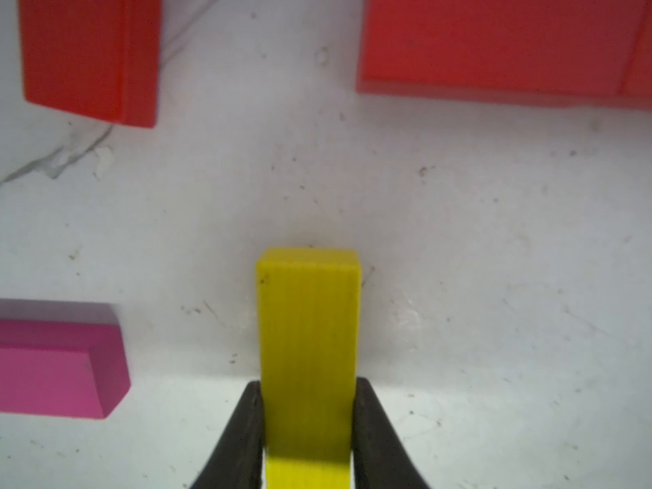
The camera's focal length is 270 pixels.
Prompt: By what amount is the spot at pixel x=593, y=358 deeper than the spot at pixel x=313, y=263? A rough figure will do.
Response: approximately 3 centimetres

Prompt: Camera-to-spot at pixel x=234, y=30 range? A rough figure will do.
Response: approximately 8 centimetres

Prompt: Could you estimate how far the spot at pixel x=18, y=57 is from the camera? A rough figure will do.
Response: approximately 8 centimetres

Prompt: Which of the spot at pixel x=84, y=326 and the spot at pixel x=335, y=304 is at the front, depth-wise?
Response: the spot at pixel x=335, y=304

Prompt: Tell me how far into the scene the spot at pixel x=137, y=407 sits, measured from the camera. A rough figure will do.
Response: approximately 11 centimetres

